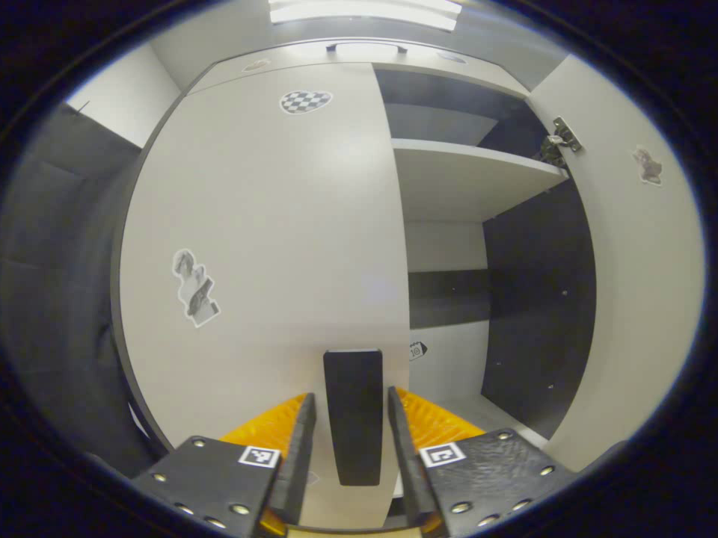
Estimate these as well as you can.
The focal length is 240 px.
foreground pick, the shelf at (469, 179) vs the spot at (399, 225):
The spot at (399, 225)
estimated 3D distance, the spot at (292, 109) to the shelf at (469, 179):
9 inches
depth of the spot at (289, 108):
7 inches
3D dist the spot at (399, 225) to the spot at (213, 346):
7 inches
